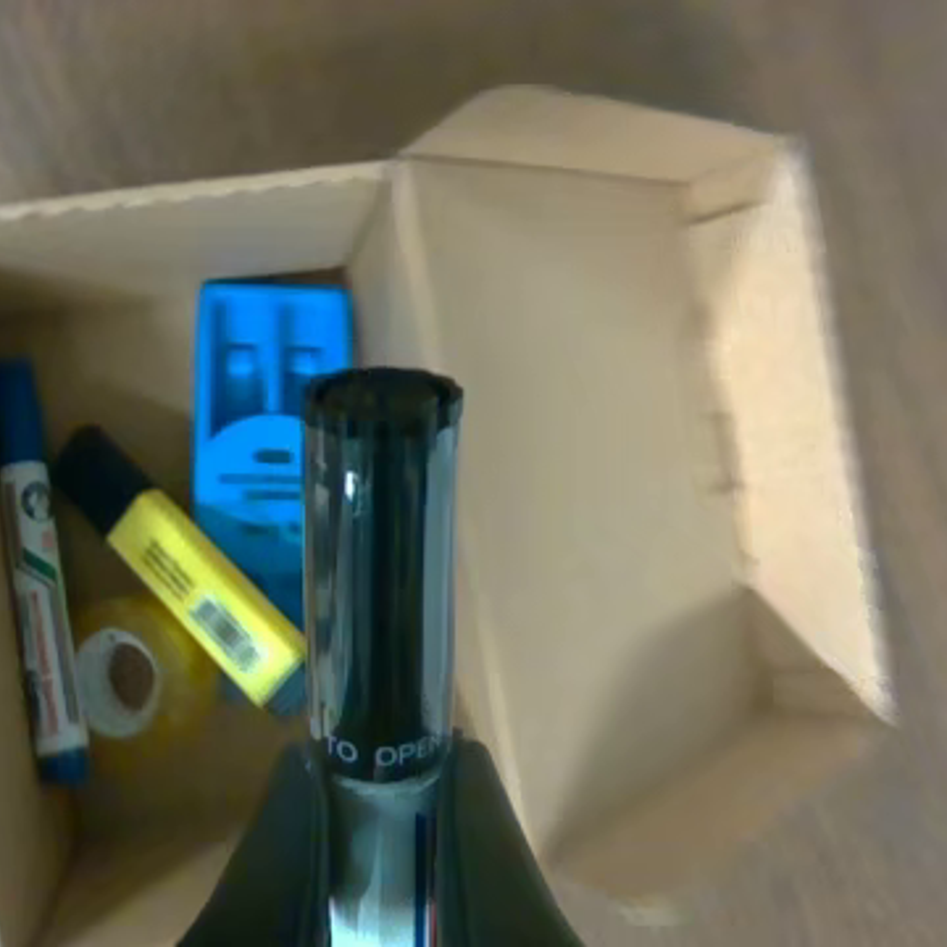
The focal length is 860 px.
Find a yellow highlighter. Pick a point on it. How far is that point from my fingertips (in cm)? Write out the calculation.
Where the fingertips would meet: pixel (385, 784), depth ≈ 9.5 cm
Yellow highlighter: pixel (211, 595), depth ≈ 26.9 cm
Forward = object depth − fingertip depth = 26.9 − 9.5 = 17.4 cm
Right of the fingertips ≈ -5.5 cm
Down from the fingertips ≈ 0.5 cm
Distance = √(forward² + right² + down²) = √(17.4² + (-5.5)² + 0.5²) = 18.3 cm
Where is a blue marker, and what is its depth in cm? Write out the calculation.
Position in the image: (11, 393)
Edge pixels: (5, 362), (66, 782)
Apparent span = √((66 − 5)² + (782 − 362)²) = 424 px
Physical span ≈ 13.9 cm
Distance = focal length × physical span ÷ apparent span = 860 × 13.9 ÷ 424 = 28.2 cm
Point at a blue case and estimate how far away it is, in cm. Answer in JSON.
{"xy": [274, 330], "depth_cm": 30.0}
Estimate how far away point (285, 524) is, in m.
0.289
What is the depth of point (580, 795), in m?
0.240
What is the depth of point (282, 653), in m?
0.264
